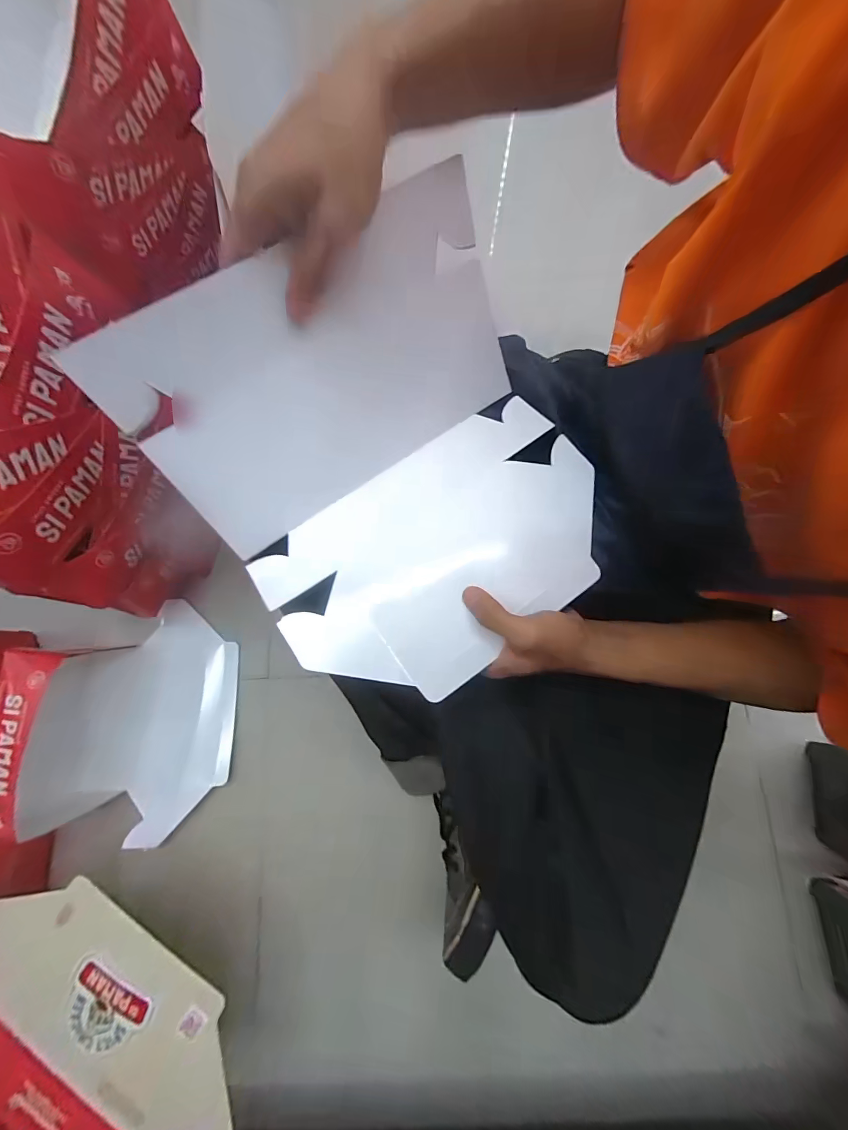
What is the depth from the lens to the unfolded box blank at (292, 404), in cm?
28.2
